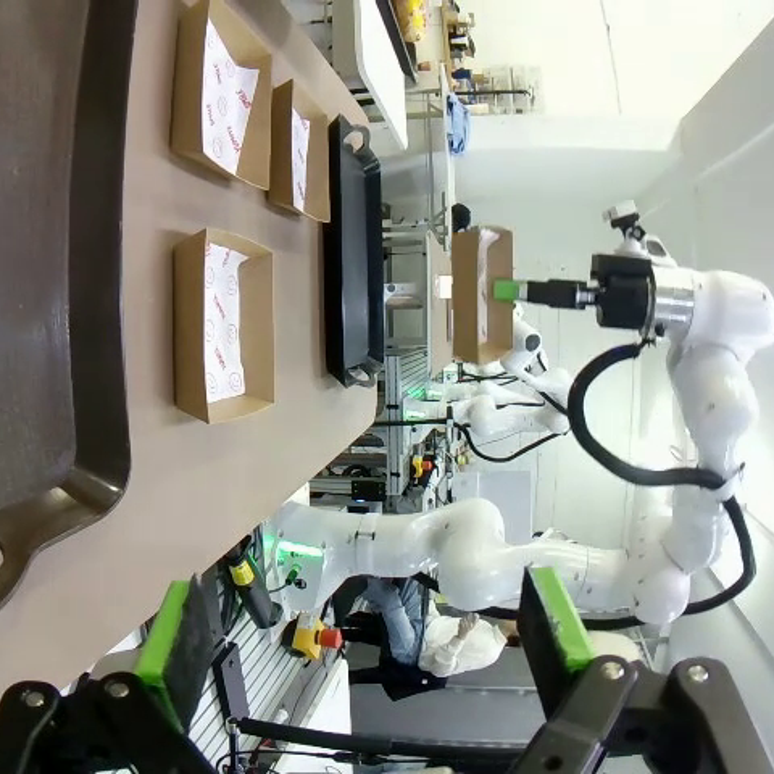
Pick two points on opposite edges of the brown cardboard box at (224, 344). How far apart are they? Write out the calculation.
Actual span ≈ 15.9 cm
Edge pixels: (224, 231), (224, 421)
Apparent span = 421 - 231 = 190 px
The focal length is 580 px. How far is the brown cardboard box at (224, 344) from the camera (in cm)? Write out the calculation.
Depth = focal length * actual span / apparent span = 580 * 15.9 / 190 = 48.5 cm
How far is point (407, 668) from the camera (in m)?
3.383
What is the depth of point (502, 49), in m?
4.261
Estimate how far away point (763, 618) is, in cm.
240.7
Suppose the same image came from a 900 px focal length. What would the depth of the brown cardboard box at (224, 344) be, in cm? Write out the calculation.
Depth = focal length * actual span / apparent span = 900 * 15.9 / 190 = 75.3 cm
